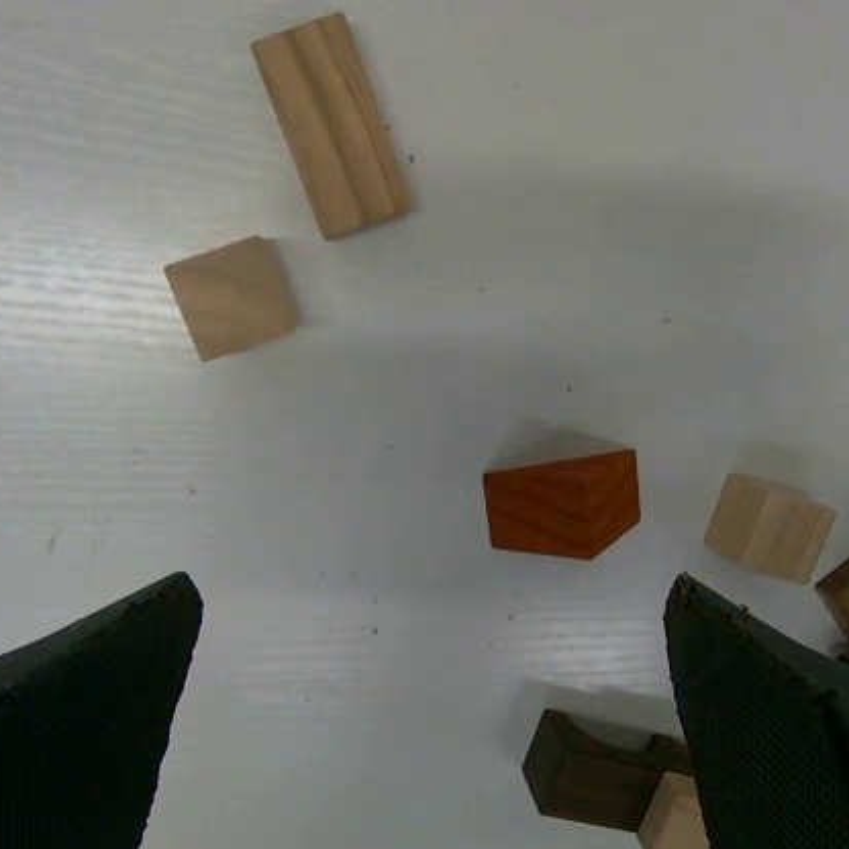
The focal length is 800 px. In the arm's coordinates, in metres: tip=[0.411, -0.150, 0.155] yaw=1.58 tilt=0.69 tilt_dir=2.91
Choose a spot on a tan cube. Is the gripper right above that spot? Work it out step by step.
Tan cube: pixel (231, 296)
Spot straight below the gripper: (370, 459)
Offset right in the picture ≈ -0.041 m
Offset up in the picture ≈ 0.055 m
Picture right, in the arm's axes = (cos(yaw), sin(yaw)) = (cos(1.58), sin(1.58)) = (-0.009, 1.000)
Picture up, in the arm's axes = (-sin(yaw), cos(yaw)) = (-1.000, -0.009)
Move = offset right × picture right + offset up × picture up = -0.041 × (-0.009, 1.000) + 0.055 × (-1.000, -0.009) = (-0.055, -0.041) m
Goal = tip + move = (0.411, -0.150) + (-0.055, -0.041) = (0.356, -0.191) m
Distance to move = √((-0.055)² + (-0.041)²) = 0.069 m
Lined up (within 0.02 m)? 0.069 ≥ 0.02, so no
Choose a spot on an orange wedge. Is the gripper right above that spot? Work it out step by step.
Orange wedge: pixel (564, 503)
Spot straight below the gripper: (370, 459)
Offset right in the picture ≈ 0.065 m
Offset up in the picture ≈ -0.013 m
Picture right, in the arm's axes = (cos(yaw), sin(yaw)) = (cos(1.58), sin(1.58)) = (-0.009, 1.000)
Picture up, in the arm's axes = (-sin(yaw), cos(yaw)) = (-1.000, -0.009)
Move = offset right × picture right + offset up × picture up = 0.065 × (-0.009, 1.000) + (-0.013) × (-1.000, -0.009) = (0.012, 0.065) m
Goal = tip + move = (0.411, -0.150) + (0.012, 0.065) = (0.423, -0.085) m
Distance to move = √(0.012² + 0.065²) = 0.066 m
Lined up (within 0.02 m)? 0.066 ≥ 0.02, so no
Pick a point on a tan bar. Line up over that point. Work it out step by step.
Tan bar: pixel (331, 125)
Spot straight below the gripper: (370, 459)
Offset right in the picture ≈ -0.011 m
Offset up in the picture ≈ 0.107 m
Picture right, in the arm's axes = (cos(yaw), sin(yaw)) = (cos(1.58), sin(1.58)) = (-0.009, 1.000)
Picture up, in the arm's axes = (-sin(yaw), cos(yaw)) = (-1.000, -0.009)
Move = offset right × picture right + offset up × picture up = -0.011 × (-0.009, 1.000) + 0.107 × (-1.000, -0.009) = (-0.107, -0.012) m
Goal = tip + move = (0.411, -0.150) + (-0.107, -0.012) = (0.304, -0.162) m
Distance to move = √((-0.107)² + (-0.012)²) = 0.108 m
Lined up before the move (within 0.02 m)? 0.108 ≥ 0.02, so no
